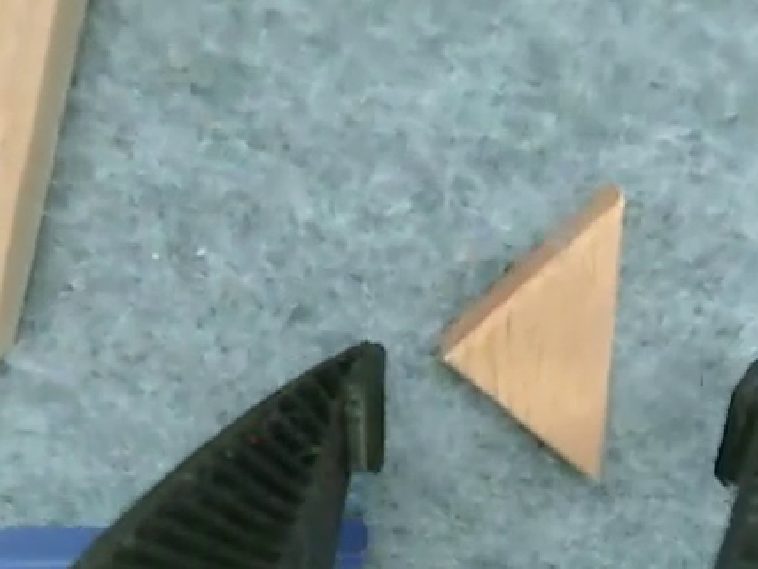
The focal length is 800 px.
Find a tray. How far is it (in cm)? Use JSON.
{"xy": [22, 57], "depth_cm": 10.3}
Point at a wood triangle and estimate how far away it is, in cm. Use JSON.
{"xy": [548, 332], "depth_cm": 11.5}
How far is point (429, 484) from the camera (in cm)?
13.5
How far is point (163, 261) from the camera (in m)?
0.122
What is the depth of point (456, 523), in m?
0.138
